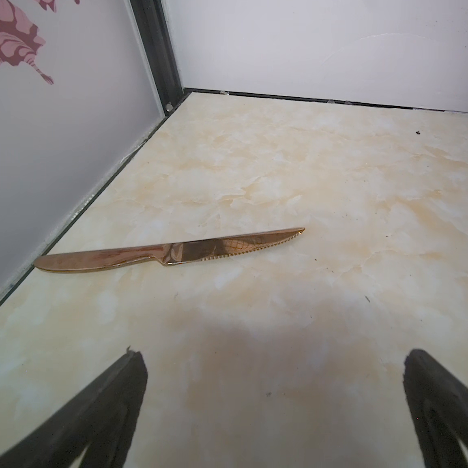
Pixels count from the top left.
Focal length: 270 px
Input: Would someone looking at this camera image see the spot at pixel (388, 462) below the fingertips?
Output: Yes.
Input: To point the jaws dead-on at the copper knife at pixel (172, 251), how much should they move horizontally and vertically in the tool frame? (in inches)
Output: Go 3.1 in left and 1.5 in down.
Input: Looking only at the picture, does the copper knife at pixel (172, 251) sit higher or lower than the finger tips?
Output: In the picture, the copper knife at pixel (172, 251) appears higher than the finger tips.
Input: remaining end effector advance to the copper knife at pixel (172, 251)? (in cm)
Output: Still 12.6 cm.
